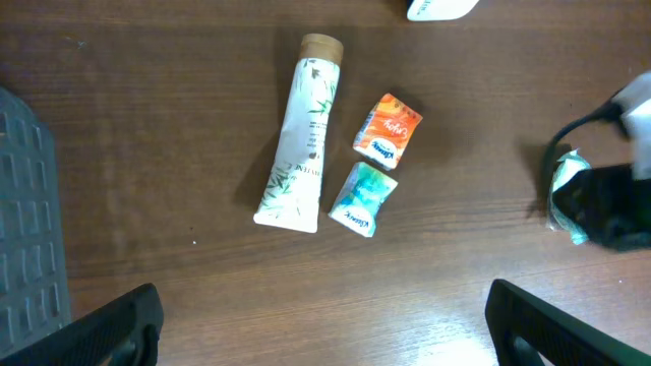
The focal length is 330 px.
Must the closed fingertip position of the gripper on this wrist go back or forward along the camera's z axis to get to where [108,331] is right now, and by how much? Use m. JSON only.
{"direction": "back", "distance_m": 0.021}

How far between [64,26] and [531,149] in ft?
1.912

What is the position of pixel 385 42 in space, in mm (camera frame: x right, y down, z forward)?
(74, -180, 418)

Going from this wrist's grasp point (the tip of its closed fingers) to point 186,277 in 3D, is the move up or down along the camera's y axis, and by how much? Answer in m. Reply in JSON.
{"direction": "down", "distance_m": 0.067}

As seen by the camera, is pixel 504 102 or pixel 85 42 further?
pixel 504 102

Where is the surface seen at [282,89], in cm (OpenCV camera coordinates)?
(-5.2, -11.0, 38.7)

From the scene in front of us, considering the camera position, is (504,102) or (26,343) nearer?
(26,343)

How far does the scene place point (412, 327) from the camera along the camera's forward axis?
16.02 inches

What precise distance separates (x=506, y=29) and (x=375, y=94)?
222mm

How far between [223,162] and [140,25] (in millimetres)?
173

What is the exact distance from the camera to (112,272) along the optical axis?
1.111 feet

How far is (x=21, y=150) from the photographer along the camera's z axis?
0.872 ft

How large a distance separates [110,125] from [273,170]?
177 mm

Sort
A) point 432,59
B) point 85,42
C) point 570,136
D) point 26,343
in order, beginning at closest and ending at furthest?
point 26,343 < point 85,42 < point 432,59 < point 570,136

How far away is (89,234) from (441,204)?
40.3 centimetres

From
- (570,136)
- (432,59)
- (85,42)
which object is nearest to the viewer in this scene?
(85,42)

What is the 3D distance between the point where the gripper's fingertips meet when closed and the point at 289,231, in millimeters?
289

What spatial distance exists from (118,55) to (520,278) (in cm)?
56.1

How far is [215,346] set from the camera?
35.7 centimetres

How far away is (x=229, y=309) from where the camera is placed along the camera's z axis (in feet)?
1.188

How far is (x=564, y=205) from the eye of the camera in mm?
332

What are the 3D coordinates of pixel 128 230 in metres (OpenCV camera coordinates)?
(-0.208, 0.049, 0.344)

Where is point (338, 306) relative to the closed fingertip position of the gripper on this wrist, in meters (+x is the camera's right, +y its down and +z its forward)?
(0.015, 0.111, 0.293)

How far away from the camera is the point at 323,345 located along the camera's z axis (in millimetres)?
382

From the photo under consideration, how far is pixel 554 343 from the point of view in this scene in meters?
0.067

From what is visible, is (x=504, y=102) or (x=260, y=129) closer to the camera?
(x=260, y=129)

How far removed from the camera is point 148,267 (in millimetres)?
346
